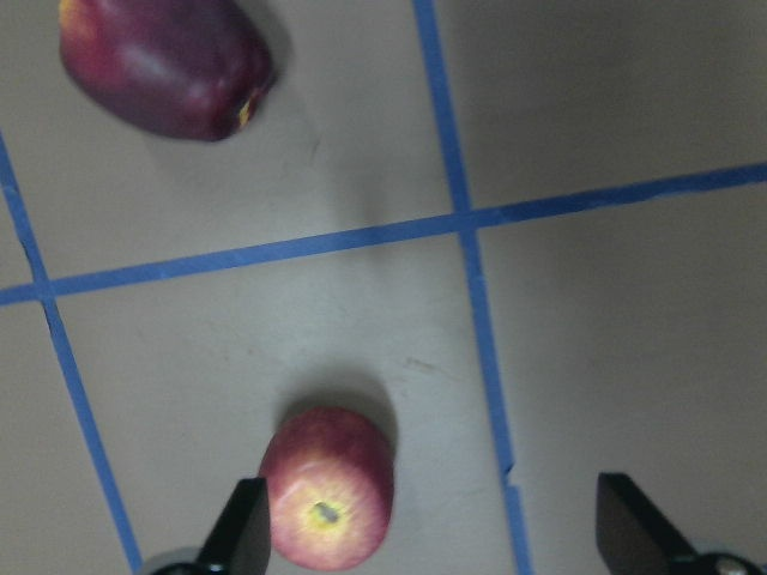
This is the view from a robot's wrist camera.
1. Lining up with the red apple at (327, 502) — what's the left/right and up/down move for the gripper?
left: 4.2 centimetres and down: 5.7 centimetres
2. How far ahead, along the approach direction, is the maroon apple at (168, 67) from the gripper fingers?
roughly 8.2 centimetres
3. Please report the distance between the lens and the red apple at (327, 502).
roughly 26.8 centimetres
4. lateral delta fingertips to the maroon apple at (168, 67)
left: 10.2 centimetres
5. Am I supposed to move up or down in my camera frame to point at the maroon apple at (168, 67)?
up
